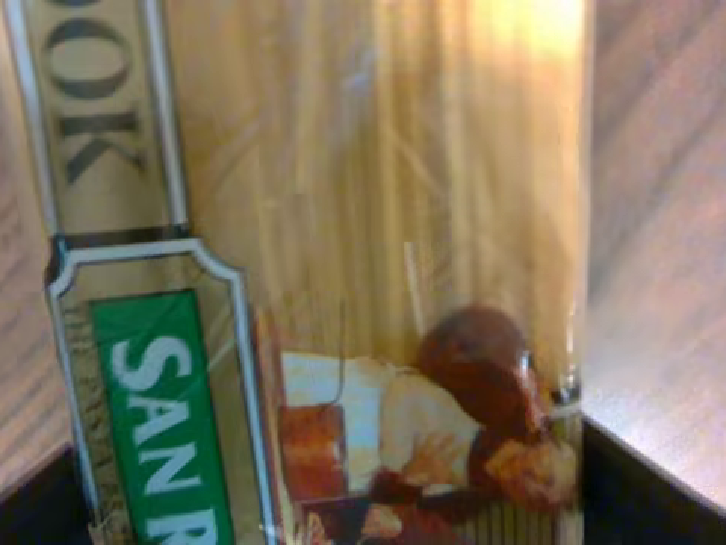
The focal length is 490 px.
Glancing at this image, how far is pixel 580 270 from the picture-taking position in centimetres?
8.9

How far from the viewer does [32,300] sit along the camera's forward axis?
0.092m

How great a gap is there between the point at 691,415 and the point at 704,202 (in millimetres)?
41

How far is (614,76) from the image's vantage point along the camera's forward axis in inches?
3.26

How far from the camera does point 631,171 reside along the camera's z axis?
86 millimetres

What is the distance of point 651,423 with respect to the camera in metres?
0.096

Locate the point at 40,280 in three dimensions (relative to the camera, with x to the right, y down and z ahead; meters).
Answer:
(-0.062, 0.002, 0.092)

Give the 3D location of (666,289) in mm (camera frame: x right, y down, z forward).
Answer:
(55, 3, 91)

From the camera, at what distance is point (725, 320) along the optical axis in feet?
0.300

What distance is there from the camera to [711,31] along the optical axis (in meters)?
0.082

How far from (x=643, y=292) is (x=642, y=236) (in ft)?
0.034

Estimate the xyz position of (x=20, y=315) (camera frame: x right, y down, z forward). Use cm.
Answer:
(-6.7, 0.8, 9.3)

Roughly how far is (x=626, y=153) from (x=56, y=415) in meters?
0.119

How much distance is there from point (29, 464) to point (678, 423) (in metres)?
0.131

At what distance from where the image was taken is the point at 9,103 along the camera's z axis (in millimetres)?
85

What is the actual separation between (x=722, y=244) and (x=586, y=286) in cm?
2.5

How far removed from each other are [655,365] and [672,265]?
0.019 meters

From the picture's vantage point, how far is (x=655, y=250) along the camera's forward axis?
0.089m
